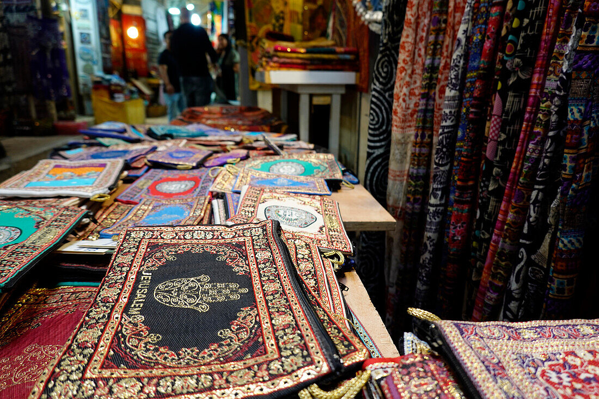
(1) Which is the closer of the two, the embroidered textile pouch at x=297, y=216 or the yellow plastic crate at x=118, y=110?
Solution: embroidered textile pouch
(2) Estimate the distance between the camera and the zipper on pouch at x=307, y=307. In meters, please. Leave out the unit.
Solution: 0.53
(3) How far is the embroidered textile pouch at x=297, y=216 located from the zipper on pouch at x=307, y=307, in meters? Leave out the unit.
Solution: 0.29
